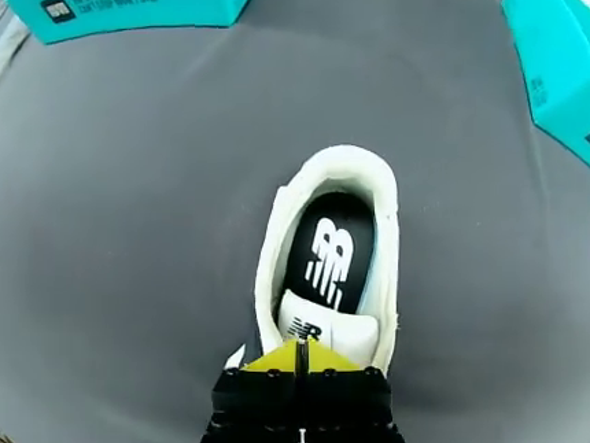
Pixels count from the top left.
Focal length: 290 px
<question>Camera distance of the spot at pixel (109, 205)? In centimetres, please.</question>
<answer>23.8 cm</answer>
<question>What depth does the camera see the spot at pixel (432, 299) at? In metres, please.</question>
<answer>0.235 m</answer>
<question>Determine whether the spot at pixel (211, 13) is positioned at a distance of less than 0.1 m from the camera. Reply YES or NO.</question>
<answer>NO</answer>
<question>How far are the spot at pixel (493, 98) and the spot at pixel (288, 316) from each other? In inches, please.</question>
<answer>13.7 in</answer>
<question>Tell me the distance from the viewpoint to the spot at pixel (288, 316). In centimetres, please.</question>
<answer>14.0 cm</answer>
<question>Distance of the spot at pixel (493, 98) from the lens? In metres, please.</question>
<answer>0.274 m</answer>
